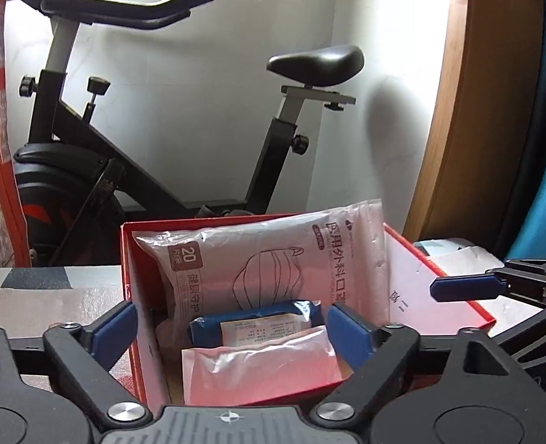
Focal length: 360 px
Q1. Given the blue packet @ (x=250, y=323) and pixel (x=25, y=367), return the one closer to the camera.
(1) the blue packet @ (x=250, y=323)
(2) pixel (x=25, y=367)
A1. (2) pixel (x=25, y=367)

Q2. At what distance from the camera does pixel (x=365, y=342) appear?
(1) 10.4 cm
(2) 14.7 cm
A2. (1) 10.4 cm

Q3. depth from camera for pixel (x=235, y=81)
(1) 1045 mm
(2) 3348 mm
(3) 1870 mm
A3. (1) 1045 mm

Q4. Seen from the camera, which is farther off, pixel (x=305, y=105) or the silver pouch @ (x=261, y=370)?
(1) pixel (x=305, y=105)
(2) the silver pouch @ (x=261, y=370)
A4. (1) pixel (x=305, y=105)

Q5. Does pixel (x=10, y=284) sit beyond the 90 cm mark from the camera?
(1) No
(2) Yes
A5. (1) No

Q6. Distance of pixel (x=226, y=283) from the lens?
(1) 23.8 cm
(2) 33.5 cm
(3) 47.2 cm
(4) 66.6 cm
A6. (2) 33.5 cm

